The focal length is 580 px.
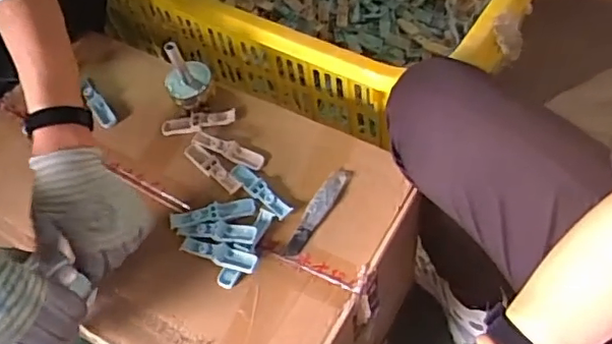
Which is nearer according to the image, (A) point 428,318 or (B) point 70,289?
(B) point 70,289

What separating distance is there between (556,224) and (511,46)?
0.286 meters

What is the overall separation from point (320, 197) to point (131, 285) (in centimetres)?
23.2

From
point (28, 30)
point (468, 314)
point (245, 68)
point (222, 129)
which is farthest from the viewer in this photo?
point (245, 68)

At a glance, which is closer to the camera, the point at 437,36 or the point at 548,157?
the point at 548,157

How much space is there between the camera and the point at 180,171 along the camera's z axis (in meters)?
0.716

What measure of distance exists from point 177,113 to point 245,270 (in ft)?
0.819

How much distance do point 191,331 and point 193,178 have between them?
0.635 ft

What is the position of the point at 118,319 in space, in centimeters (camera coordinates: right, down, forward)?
(-20.0, 15.6, 61.3)

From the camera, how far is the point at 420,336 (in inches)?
35.38

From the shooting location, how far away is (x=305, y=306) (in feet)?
1.986

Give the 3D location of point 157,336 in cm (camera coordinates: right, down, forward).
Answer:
(-15.5, 17.1, 59.8)

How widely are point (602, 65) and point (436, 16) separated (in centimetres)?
51.6

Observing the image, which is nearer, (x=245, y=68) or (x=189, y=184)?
(x=189, y=184)

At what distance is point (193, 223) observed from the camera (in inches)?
26.24

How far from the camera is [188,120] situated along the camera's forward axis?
0.749 metres

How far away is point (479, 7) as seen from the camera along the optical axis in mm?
1164

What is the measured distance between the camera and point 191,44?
38.18 inches

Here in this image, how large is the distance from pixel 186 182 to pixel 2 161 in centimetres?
25.2

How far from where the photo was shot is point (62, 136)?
60.9cm

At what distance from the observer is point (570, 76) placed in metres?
1.426

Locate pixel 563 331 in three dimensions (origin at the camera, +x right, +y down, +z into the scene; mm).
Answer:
(207, 128, 462)

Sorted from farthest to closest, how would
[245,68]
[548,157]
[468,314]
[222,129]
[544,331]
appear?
[245,68] > [468,314] > [222,129] > [548,157] > [544,331]
